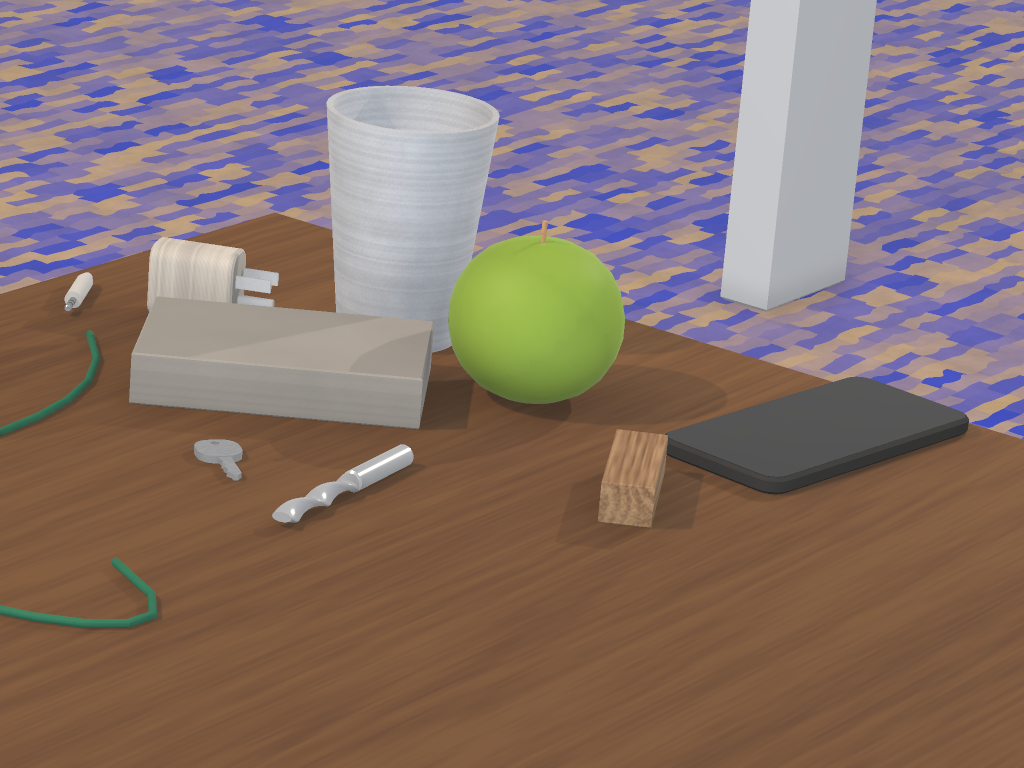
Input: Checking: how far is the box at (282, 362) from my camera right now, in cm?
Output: 177
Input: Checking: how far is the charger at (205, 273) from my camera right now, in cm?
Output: 188
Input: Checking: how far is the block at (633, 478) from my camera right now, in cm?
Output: 169
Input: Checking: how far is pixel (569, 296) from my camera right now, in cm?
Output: 178
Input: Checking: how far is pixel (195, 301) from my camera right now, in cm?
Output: 185
